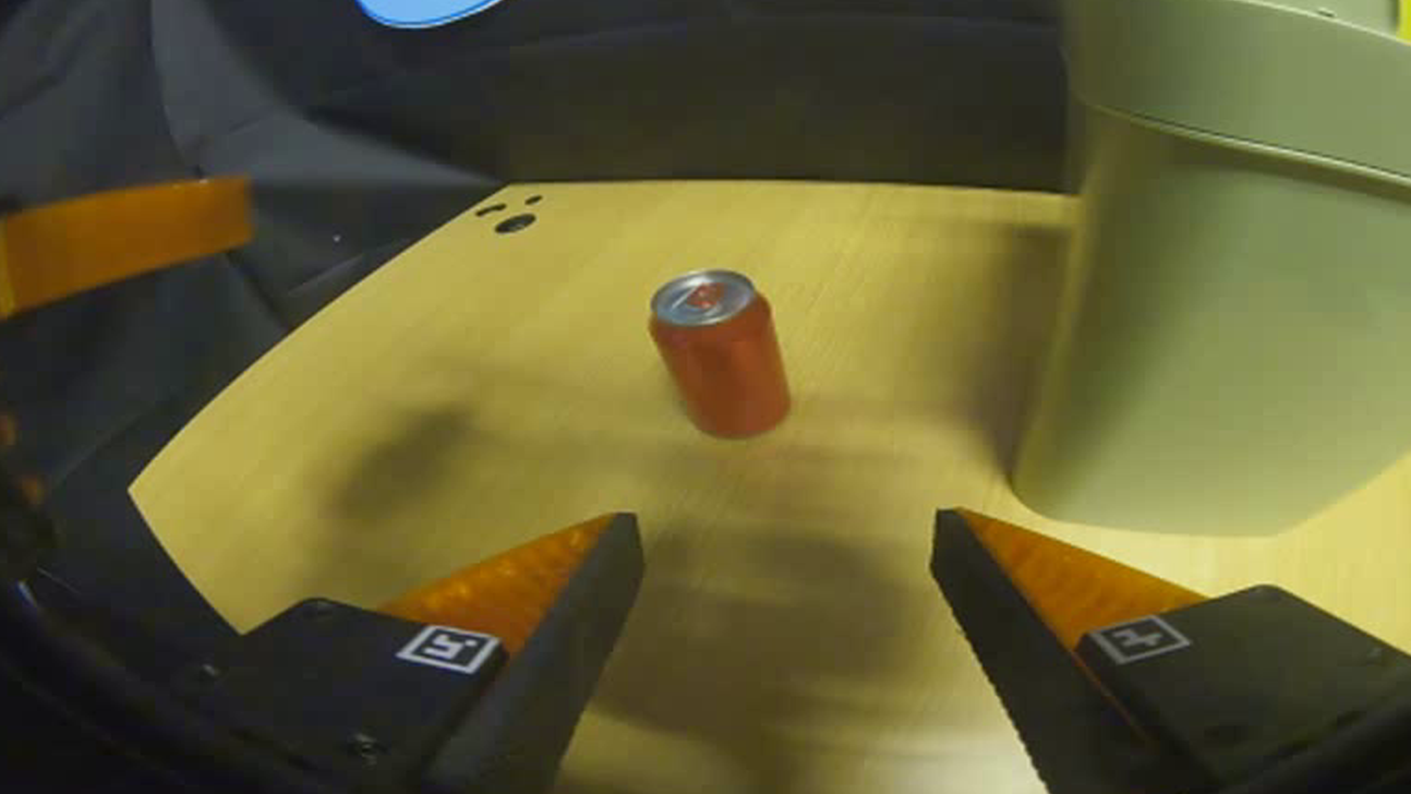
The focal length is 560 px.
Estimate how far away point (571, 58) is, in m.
0.512
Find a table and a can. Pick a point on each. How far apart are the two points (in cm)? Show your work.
Table: pixel (481, 409), depth ≈ 36.7 cm
Can: pixel (721, 353), depth ≈ 27.5 cm
Gap in the image plane ≈ 19.7 cm
Depth gap = 36.7 - 27.5 = 9.2 cm
Total distance = √(gap in the image plane² + depth gap²) = √(19.7² + 9.2²) = 21.7 cm
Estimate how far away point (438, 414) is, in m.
0.367
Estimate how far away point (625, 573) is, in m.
0.134
